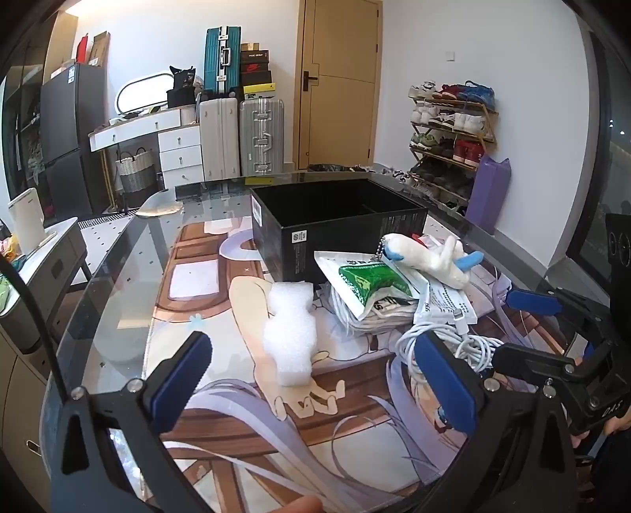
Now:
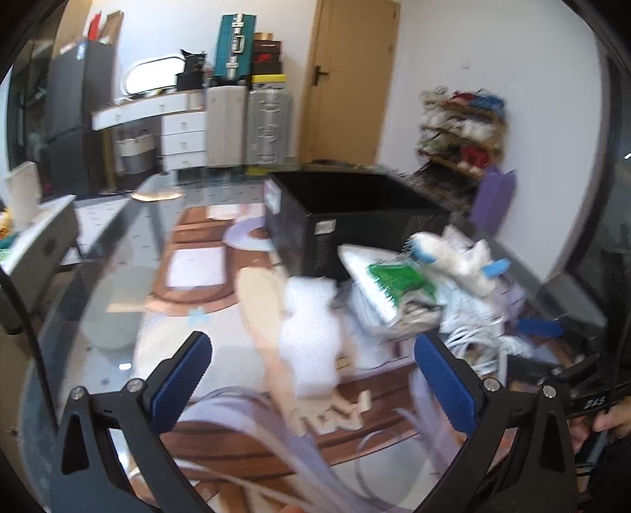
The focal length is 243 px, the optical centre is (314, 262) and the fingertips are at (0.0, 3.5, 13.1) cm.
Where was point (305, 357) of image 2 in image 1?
[285, 352]
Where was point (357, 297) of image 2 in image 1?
[335, 297]
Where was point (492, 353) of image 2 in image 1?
[457, 347]
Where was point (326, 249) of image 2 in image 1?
[303, 256]
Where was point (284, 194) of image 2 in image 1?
[263, 209]
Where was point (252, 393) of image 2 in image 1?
[242, 384]
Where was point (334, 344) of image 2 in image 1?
[311, 340]
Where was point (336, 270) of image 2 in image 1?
[315, 274]
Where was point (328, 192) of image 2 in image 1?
[310, 202]
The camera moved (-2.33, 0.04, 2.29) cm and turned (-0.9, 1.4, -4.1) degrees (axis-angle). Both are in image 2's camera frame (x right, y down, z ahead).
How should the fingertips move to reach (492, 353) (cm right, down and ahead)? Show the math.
In image 1: (457, 347)
Lens distortion: too large to triangulate
Depth ≈ 13.8 cm
Right of the camera ≈ 13.6 cm
Down from the camera ≈ 7.0 cm
Offset = (right, down, depth) - fingertips = (13.6, 7.0, 13.8) - (0.0, 3.5, 13.1) = (13.6, 3.5, 0.7) cm
Between the fingers? no
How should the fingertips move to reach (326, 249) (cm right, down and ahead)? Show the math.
In image 1: (303, 256)
Lens distortion: small
Corrected for the turn = (303, 256) rotated by (0.9, -1.4, 4.1) degrees = (298, 251)
Parallax in x = 298 - 326 = -28 px
Pixels from centre = 298 - 314 = -16 px
Depth = (focal length * move right - pixels from centre * move ahead) / parallax = (243 * (-2.33) - (-16) * 2.29) / (-28) = (-566.19 - (-36.64)) / (-28) = -529.55 / (-28) = 18.9 cm
Right of the camera = (x - centre x) * depth / focal length = (326 - 314) * 18.9 / 243 = 0.9 cm
Down from the camera = (y - centre y) * depth / focal length = (249 - 262) * 18.9 / 243 = -1.0 cm
Offset = (right, down, depth) - fingertips = (0.9, -1.0, 18.9) - (0.0, 3.5, 13.1) = (0.9, -4.5, 5.8) cm
Between the fingers? no
